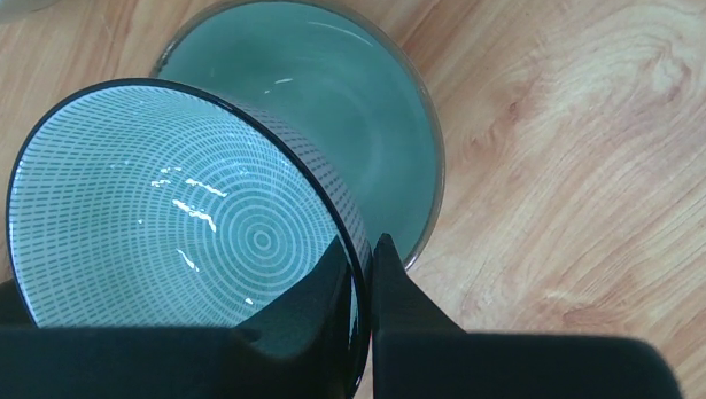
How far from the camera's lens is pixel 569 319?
0.759 feet

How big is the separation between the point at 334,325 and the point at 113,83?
0.277 ft

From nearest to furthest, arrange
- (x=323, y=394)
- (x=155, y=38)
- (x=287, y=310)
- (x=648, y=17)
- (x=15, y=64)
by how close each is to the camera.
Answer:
(x=323, y=394) → (x=287, y=310) → (x=648, y=17) → (x=155, y=38) → (x=15, y=64)

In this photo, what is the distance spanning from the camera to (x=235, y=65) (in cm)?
18.2

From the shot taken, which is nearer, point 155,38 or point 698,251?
point 698,251

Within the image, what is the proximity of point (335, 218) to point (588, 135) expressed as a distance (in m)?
0.142

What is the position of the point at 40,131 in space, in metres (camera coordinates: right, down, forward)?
(-0.082, -0.018, 0.134)

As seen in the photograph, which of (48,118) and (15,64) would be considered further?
(15,64)

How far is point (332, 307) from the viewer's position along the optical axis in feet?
0.294

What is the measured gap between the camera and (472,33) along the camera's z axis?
20.7 cm

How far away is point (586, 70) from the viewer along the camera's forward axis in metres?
0.198

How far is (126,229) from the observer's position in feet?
0.539

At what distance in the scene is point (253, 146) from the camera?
15.1 cm

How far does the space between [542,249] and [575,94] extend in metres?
0.072

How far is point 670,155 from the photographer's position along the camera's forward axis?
0.648ft

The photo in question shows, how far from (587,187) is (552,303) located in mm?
59

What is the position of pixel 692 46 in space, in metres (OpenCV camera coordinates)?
(0.135, -0.061, 0.184)

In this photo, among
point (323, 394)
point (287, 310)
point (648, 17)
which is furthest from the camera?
point (648, 17)

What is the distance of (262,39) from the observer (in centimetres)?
17.8

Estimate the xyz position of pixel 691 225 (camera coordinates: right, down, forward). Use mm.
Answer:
(146, 11, 203)

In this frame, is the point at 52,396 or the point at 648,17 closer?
the point at 52,396

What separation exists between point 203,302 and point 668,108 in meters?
0.195

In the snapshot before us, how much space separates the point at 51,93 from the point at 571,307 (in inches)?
11.67
